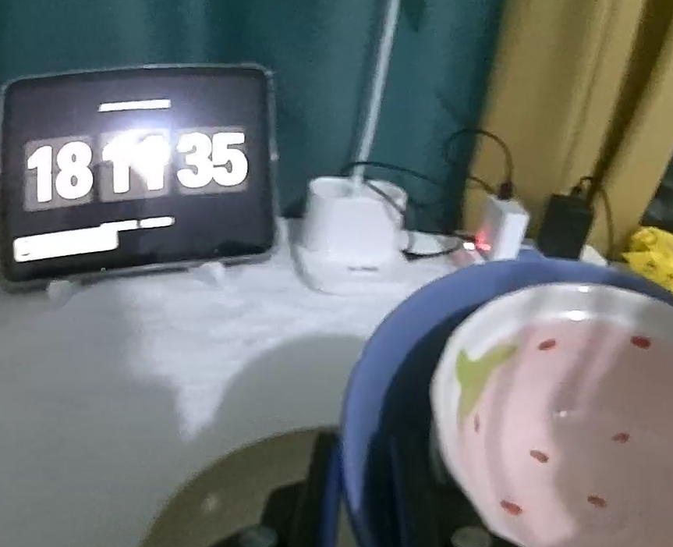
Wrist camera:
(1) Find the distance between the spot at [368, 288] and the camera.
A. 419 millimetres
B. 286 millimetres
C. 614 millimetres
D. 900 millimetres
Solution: A
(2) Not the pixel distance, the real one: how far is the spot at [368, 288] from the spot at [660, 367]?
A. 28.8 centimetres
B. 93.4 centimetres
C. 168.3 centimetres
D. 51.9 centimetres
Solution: A
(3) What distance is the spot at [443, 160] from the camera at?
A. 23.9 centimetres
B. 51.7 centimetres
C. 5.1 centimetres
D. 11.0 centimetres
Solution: B
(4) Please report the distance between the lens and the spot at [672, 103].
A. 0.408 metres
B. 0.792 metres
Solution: A
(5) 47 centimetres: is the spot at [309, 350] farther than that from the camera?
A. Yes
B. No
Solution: B
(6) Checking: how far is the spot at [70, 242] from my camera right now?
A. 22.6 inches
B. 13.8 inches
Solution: B
